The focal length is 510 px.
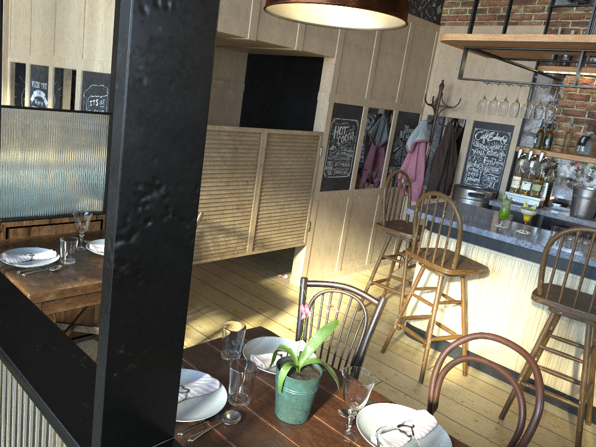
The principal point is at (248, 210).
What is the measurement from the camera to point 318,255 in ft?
15.4

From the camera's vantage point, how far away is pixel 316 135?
4.28m

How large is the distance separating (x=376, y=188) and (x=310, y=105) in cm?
126

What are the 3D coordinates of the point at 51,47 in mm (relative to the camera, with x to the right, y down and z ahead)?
(-1366, -1122, 3534)

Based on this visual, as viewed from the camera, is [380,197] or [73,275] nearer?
[73,275]

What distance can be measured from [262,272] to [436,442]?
3.44m

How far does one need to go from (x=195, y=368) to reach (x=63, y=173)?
1.64 metres

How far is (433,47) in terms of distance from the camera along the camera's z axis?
517 centimetres

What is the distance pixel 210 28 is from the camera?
261mm

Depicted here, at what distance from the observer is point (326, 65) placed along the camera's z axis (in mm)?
4249

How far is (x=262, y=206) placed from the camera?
13.3 feet

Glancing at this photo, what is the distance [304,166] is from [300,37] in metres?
1.03

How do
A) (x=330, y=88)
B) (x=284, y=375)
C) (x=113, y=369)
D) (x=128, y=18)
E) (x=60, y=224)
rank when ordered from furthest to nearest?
(x=330, y=88) > (x=60, y=224) > (x=284, y=375) > (x=113, y=369) > (x=128, y=18)

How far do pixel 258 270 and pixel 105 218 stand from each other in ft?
6.95

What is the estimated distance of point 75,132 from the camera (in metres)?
2.88

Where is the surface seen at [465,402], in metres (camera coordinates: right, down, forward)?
(1.30, 1.15, 3.08)

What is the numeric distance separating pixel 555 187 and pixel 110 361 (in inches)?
199

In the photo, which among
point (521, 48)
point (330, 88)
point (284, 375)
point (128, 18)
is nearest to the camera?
point (128, 18)

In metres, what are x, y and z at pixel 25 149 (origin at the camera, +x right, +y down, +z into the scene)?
(-1.19, -0.32, 2.72)

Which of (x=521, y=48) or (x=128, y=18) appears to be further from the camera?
(x=521, y=48)

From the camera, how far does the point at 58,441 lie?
14.5 inches

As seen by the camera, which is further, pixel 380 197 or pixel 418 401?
pixel 380 197

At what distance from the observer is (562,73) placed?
172 inches
